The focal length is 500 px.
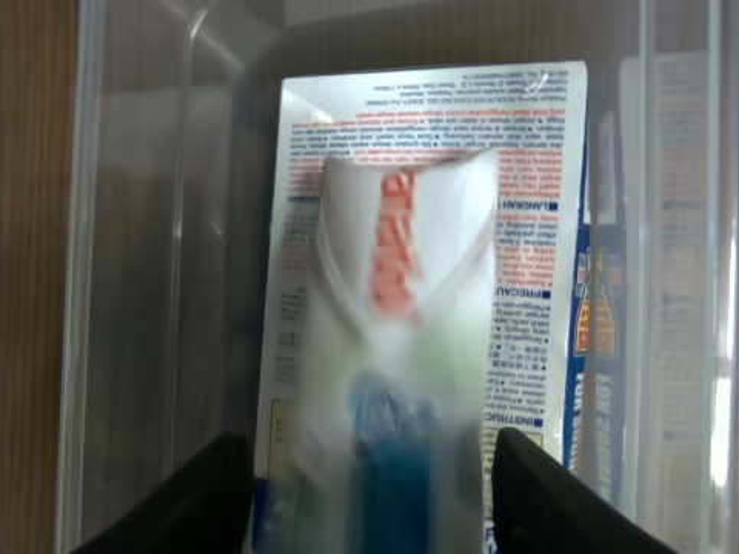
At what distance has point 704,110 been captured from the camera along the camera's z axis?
17.1cm

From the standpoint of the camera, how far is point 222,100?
217 millimetres

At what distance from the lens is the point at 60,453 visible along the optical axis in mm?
230

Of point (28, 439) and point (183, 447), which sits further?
point (28, 439)

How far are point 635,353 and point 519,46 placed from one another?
0.387ft

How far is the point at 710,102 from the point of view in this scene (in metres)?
0.171

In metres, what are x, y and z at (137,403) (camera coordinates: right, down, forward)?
(-0.104, 0.057, 0.221)

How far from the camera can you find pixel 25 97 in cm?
24.4

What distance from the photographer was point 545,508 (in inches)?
2.76

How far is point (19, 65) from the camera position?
0.806 feet

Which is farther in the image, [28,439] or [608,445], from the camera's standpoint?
[28,439]

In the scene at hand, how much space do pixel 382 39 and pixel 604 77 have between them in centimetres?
8.5

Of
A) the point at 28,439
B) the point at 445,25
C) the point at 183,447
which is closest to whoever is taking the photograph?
the point at 445,25

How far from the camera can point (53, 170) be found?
238 mm

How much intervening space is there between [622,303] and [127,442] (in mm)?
213

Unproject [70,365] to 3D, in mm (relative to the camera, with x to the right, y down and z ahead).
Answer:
(-141, 42, 231)

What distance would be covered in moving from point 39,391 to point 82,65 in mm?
158

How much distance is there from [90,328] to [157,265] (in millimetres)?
47

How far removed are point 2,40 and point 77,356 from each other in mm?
167

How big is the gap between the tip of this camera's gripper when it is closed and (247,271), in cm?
13.0

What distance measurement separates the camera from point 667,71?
174 millimetres

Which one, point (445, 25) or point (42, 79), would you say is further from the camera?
point (42, 79)

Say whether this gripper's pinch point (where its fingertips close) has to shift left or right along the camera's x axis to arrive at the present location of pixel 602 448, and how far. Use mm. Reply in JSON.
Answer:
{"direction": "right", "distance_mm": 84}

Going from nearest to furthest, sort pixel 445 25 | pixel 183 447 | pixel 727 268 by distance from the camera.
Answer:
pixel 727 268 → pixel 445 25 → pixel 183 447

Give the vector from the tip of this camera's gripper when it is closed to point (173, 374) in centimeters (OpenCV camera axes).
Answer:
(-8.3, 0.9, 12.2)

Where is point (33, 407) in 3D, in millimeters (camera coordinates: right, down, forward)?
(-162, 63, 235)

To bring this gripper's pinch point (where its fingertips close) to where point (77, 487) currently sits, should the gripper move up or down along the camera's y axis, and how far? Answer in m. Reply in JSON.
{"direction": "down", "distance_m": 0.064}
